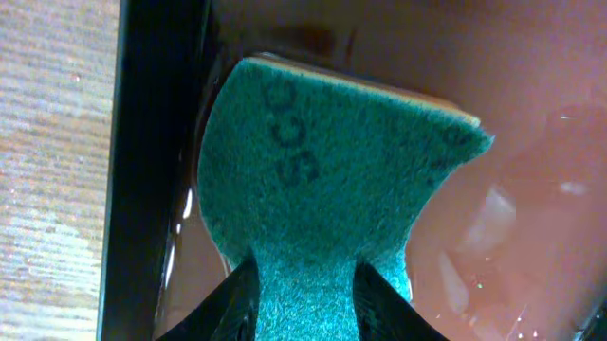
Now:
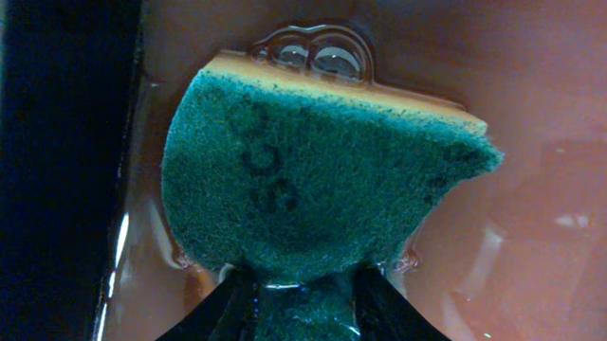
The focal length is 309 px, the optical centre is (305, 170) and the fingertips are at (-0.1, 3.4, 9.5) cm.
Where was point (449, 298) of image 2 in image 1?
[446, 256]
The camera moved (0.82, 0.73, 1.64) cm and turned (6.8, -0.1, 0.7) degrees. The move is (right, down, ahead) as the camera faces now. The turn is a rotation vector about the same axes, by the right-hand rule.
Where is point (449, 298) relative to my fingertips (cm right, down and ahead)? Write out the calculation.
In image 1: (446, 256)
Lens distortion: small
With the camera's turn undone = (446, 256) rotated by (-6.8, 0.1, -0.7) degrees = (454, 295)
Parallax in x = 454 - 449 = 5 px, too small to triangulate
Depth: about 10.4 cm
Right of the camera = (x - centre x) * depth / focal length = (449 - 305) * 10.4 / 309 = 4.8 cm
Down from the camera = (y - centre y) * depth / focal length = (298 - 170) * 10.4 / 309 = 4.3 cm
From the fingertips = (right, down, depth) - fingertips = (4.8, 4.3, 10.4) - (-0.1, 3.4, 9.5) = (4.9, 0.9, 0.9) cm
If I closed now, would that point be between the fingertips? maybe
